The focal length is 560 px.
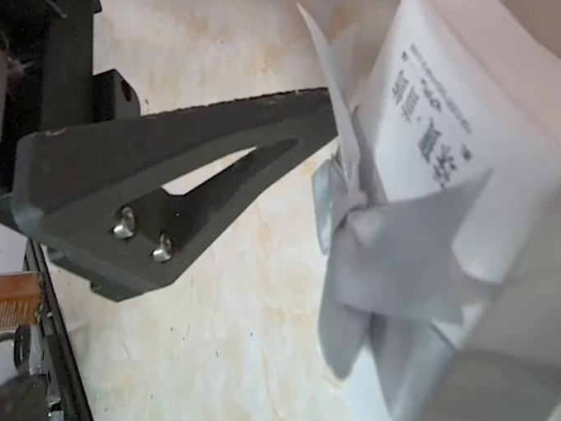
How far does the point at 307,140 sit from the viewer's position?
15.5 cm

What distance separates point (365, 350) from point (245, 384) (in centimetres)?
16.6

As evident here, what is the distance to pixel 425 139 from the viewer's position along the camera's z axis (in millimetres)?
106

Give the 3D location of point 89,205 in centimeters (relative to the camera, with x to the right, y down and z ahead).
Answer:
(-4.3, -0.2, 13.3)

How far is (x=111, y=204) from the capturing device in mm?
137

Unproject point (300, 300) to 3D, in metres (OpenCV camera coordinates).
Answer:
(0.009, 0.032, 0.238)

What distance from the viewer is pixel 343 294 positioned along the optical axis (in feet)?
0.361

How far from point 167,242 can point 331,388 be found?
3.52 inches

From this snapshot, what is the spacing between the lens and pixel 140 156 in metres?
0.136

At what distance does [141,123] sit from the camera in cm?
13.8

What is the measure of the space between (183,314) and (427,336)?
25.3cm

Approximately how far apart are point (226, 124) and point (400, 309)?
6.3cm

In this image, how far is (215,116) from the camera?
0.141m

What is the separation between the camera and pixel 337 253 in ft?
0.362

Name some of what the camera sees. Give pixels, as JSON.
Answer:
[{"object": "lift-off lid box", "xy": [518, 157]}]
